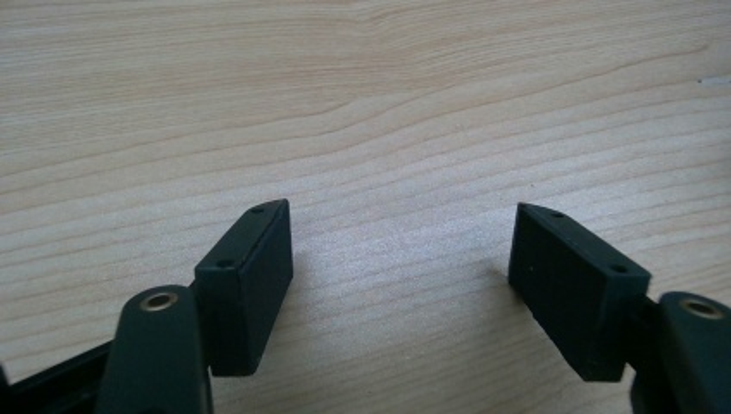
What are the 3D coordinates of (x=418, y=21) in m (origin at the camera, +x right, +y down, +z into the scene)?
(0.024, -0.084, 0.168)

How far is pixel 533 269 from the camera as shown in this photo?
84mm

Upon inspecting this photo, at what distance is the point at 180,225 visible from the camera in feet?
0.39

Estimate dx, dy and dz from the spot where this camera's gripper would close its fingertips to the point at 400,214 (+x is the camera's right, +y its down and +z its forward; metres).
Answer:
(0.002, -0.005, 0.007)

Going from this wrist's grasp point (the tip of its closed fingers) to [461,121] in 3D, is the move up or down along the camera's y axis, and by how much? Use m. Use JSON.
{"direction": "up", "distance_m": 0.039}

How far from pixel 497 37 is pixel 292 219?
12.1 centimetres

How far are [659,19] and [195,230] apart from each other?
0.713ft

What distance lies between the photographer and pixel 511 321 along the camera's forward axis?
0.10 meters

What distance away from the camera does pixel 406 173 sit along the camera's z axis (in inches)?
5.03

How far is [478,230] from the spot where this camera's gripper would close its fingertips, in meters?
0.03

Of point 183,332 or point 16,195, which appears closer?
point 183,332

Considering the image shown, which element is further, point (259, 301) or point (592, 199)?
point (592, 199)

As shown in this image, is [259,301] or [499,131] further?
[499,131]

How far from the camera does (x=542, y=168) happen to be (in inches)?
5.10

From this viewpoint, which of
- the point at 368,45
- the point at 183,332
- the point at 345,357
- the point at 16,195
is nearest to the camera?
the point at 183,332

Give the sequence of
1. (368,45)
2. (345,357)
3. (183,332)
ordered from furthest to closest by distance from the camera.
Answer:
(368,45)
(345,357)
(183,332)

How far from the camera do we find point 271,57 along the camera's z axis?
0.507 feet

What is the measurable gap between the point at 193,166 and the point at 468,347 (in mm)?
105

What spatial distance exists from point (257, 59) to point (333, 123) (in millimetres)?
47

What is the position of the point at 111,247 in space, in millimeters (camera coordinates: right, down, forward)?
(-78, 12, 113)

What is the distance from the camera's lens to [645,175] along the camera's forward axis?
12.8 cm

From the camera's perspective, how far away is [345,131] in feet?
0.45

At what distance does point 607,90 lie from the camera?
0.15 metres

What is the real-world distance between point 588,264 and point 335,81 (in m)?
0.11

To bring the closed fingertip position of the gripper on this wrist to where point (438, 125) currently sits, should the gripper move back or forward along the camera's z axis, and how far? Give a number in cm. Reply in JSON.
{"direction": "forward", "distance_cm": 2.5}

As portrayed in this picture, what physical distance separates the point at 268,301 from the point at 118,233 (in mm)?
69

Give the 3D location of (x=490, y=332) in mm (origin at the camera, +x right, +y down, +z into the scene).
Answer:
(34, 34, 103)
